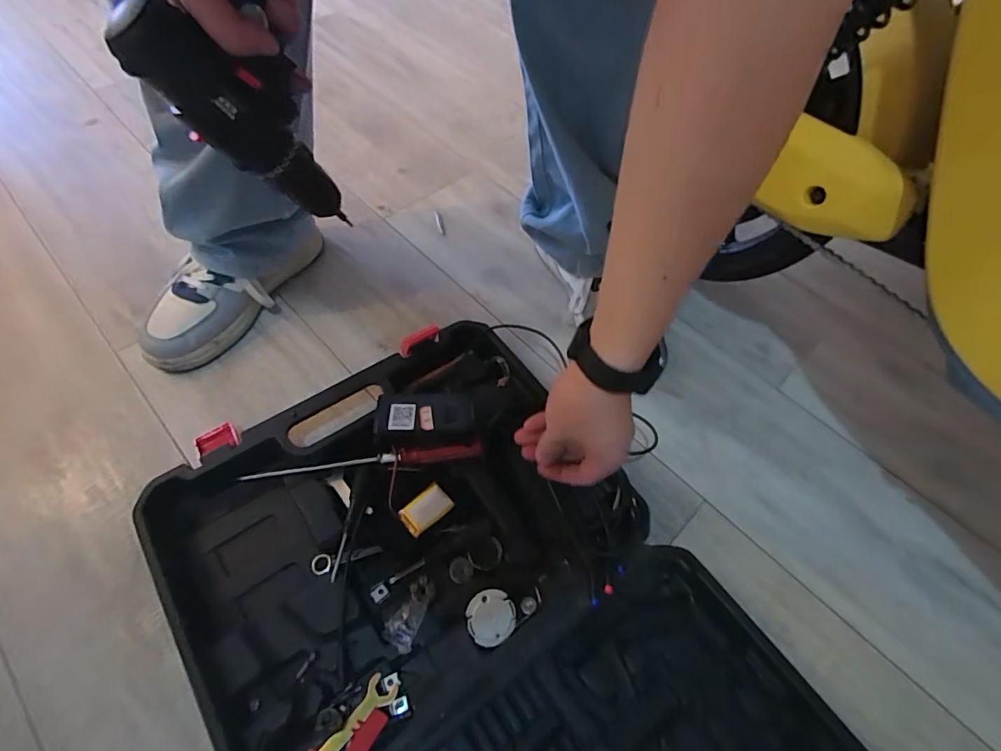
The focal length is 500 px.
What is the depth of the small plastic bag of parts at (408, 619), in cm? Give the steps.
Endpoints: (425, 575), (394, 647)
Real size ≈ 7.4 cm
Size in the image = √((425 − 394)² + (647 − 575)²) = 78 px
Distance = focal length × real size / size in the image = 500 × 7.4 / 78 = 47.4 cm
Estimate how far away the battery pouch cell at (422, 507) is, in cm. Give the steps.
Endpoints: (405, 526), (446, 493)
Real size ≈ 5.4 cm
Size in the image = √((446 − 405)² + (526 − 493)²) = 53 px
Distance = focal length × real size / size in the image = 500 × 5.4 / 53 = 50.9 cm
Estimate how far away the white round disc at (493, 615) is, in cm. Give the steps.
Endpoints: (490, 588), (489, 648)
Real size ≈ 5.6 cm
Size in the image = √((490 − 489)² + (648 − 588)²) = 60 px
Distance = focal length × real size / size in the image = 500 × 5.6 / 60 = 46.7 cm
